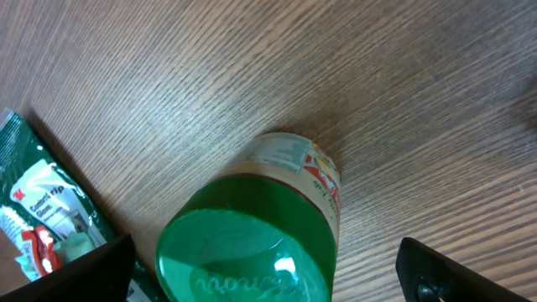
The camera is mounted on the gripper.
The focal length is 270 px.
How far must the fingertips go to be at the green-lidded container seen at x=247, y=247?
0.011 meters
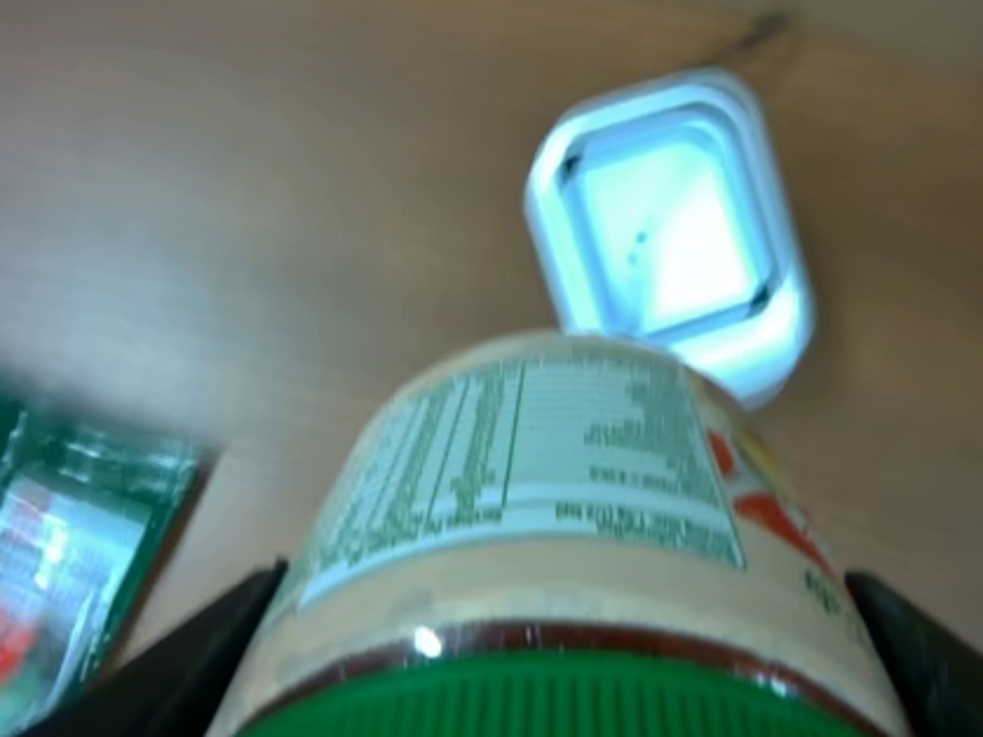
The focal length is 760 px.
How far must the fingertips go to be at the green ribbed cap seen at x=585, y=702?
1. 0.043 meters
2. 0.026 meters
1. 0.043 meters
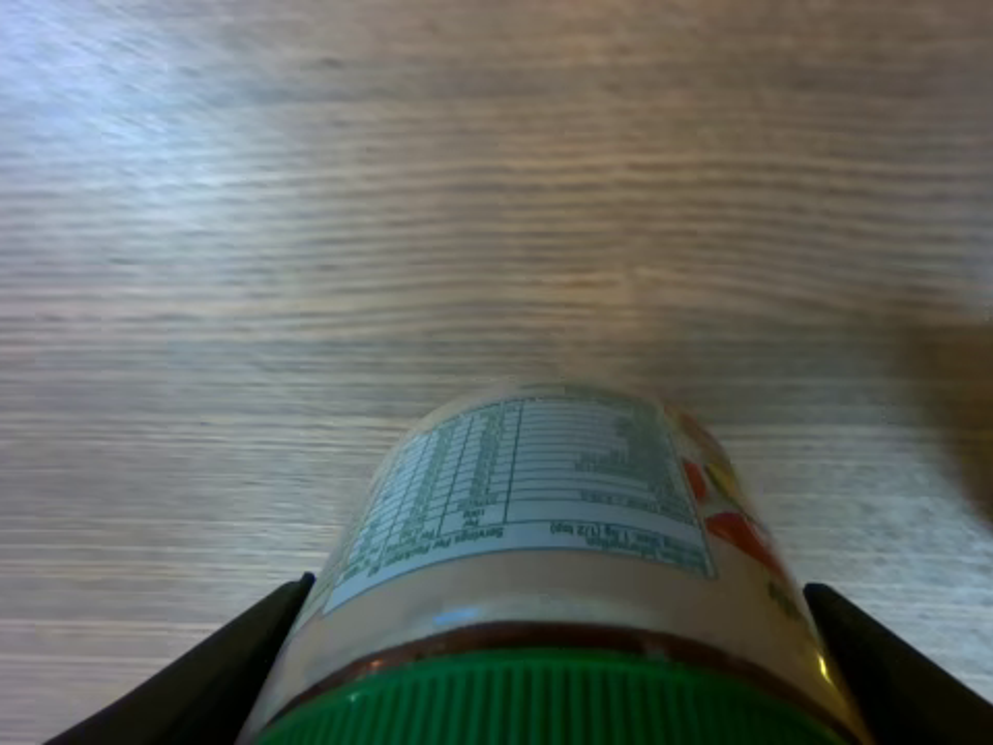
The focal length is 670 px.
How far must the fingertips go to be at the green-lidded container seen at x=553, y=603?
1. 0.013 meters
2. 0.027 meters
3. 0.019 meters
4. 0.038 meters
4. 0.038 meters
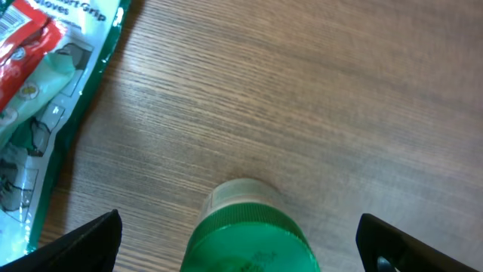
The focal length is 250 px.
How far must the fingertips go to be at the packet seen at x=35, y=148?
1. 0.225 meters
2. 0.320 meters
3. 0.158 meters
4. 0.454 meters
3. 0.158 meters
